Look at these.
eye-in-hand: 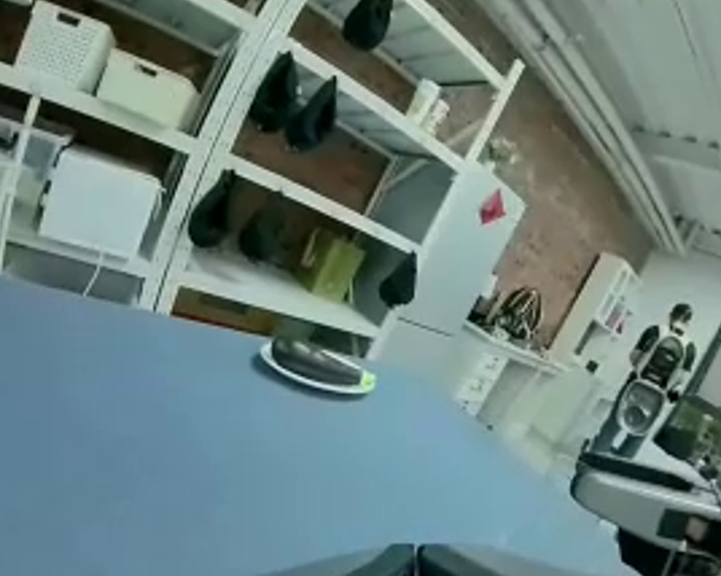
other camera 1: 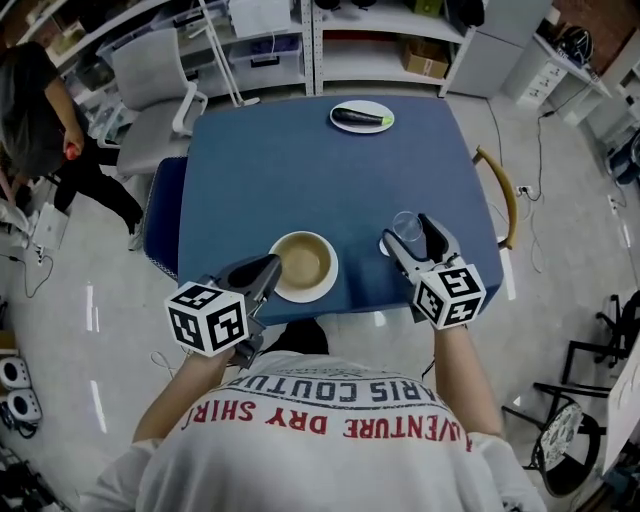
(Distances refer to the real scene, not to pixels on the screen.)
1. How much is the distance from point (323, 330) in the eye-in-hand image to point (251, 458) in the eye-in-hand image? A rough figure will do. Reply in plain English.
approx 6 ft
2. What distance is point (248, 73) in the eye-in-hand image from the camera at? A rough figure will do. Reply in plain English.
I'd estimate 4 ft.
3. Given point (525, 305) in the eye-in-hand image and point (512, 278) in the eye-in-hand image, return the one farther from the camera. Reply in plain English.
That would be point (512, 278) in the eye-in-hand image.
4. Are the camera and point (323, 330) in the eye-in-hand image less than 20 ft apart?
yep
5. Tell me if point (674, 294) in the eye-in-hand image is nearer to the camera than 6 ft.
nope
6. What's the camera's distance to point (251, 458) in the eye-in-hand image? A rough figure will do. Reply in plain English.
Estimated at 1 ft.
